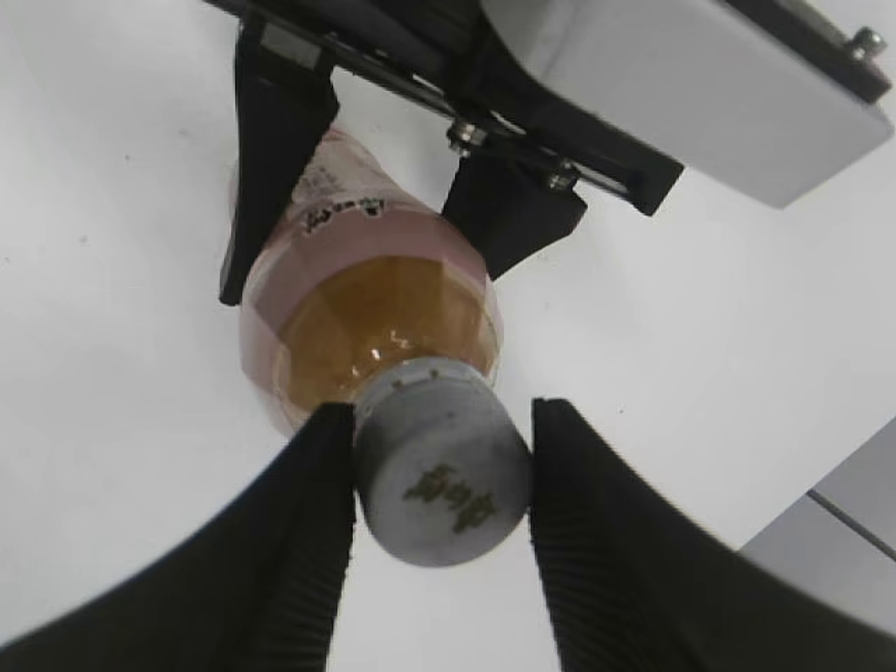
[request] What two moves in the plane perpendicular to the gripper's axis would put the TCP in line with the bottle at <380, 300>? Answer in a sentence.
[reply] Shift 1.2cm left and 2.1cm up.
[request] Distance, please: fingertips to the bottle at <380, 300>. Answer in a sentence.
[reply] I estimate 3.2cm.
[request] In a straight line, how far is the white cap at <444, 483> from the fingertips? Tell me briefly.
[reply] About 1.5cm from the white cap at <444, 483>.
